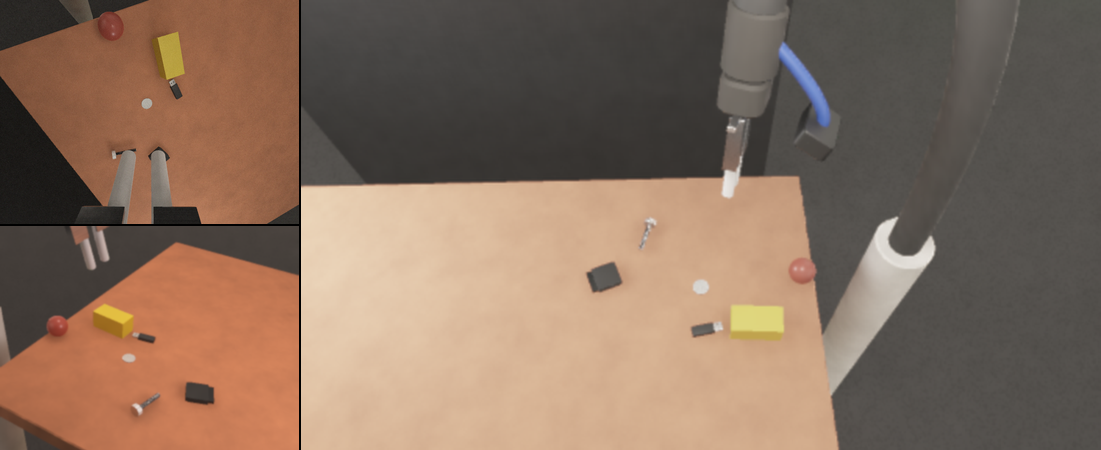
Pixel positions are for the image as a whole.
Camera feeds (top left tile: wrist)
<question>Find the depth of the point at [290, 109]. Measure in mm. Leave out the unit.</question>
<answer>458</answer>
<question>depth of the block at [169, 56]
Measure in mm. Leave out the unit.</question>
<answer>260</answer>
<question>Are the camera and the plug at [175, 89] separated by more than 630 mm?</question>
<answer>no</answer>
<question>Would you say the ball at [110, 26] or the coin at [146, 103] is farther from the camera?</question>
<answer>coin</answer>
